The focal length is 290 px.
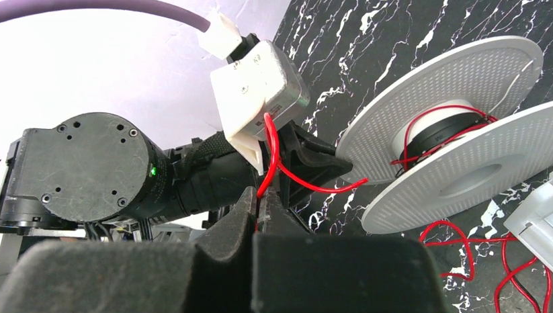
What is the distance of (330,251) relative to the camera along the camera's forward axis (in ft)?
0.108

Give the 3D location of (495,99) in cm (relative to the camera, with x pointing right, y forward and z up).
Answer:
(19.7, 26.0, 5.2)

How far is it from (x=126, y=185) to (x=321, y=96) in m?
0.449

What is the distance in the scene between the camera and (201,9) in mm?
641

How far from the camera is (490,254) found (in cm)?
31.1

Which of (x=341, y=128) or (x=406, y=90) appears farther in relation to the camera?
(x=341, y=128)

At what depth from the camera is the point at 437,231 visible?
35.4 cm

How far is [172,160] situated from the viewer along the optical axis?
0.212 metres

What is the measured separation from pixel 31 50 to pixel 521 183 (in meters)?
0.780

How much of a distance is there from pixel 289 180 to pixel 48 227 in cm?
17.5

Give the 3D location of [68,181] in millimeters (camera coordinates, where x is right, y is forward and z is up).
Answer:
(-107, 148, -13)

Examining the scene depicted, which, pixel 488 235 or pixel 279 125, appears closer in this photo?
pixel 279 125

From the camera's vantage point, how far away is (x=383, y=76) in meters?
0.457

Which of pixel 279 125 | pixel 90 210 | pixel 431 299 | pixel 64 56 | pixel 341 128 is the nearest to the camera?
pixel 431 299

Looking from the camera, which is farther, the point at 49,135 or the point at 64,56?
the point at 64,56

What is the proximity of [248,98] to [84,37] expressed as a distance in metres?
0.579

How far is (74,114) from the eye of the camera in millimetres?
620

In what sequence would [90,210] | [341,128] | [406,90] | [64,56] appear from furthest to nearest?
[64,56]
[341,128]
[406,90]
[90,210]

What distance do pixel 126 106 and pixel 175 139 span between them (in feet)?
0.475

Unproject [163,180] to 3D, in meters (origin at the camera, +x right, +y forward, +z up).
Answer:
(-0.072, 0.185, -0.015)

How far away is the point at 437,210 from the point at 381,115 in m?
0.123

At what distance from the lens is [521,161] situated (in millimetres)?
237

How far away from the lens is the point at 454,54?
0.671ft
